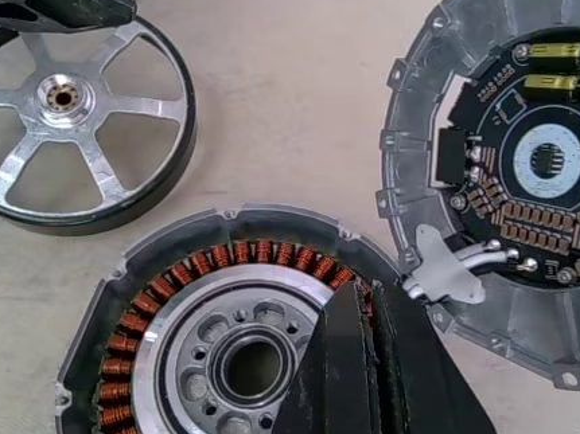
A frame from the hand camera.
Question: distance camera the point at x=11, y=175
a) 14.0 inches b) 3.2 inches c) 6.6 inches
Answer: c)

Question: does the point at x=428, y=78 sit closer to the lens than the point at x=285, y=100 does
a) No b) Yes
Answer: b)

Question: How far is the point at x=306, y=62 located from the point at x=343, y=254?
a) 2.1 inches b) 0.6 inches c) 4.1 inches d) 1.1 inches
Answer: c)

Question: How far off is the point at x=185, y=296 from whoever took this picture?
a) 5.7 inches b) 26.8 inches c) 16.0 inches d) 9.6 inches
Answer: a)

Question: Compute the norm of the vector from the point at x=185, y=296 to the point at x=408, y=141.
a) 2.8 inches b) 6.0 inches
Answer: a)

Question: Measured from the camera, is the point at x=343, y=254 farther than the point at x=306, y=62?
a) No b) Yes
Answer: a)

